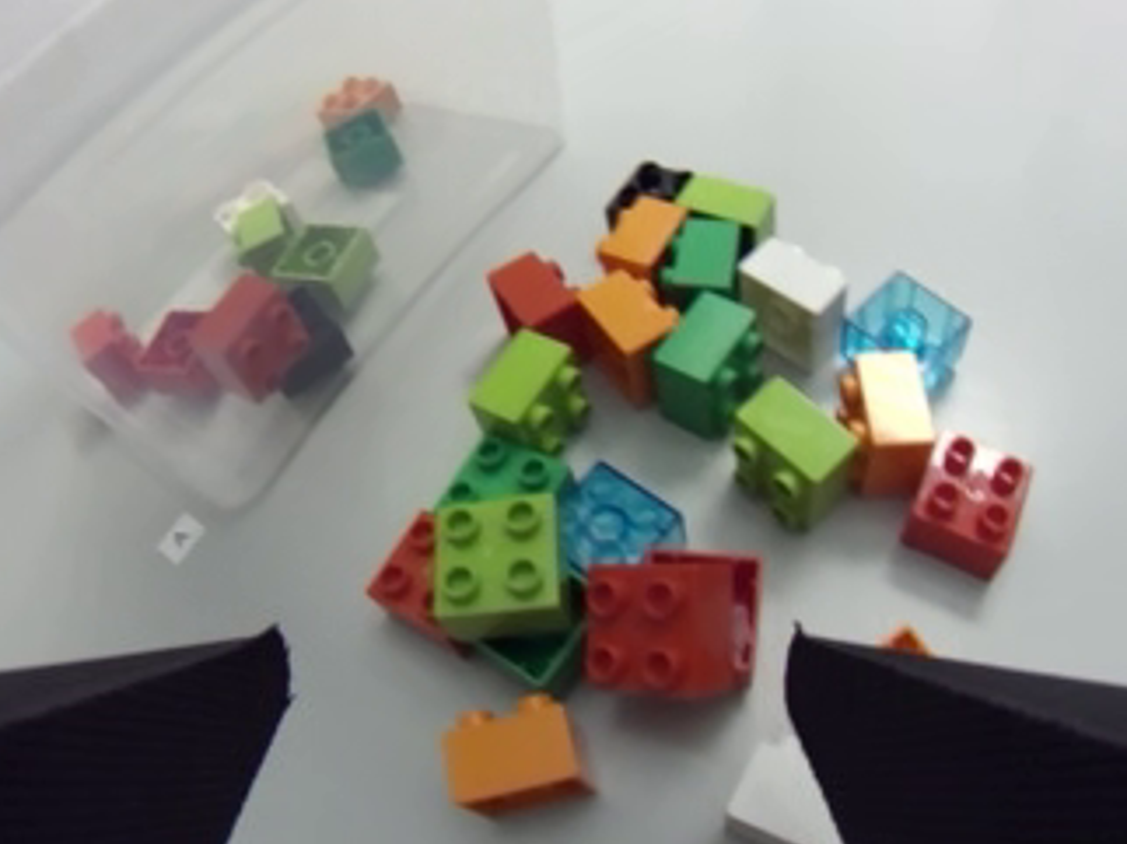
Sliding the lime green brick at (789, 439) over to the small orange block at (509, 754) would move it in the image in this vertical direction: down.
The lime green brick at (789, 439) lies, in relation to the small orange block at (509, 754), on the right side of it in the image.
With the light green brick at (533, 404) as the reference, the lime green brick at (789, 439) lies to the right in the picture.
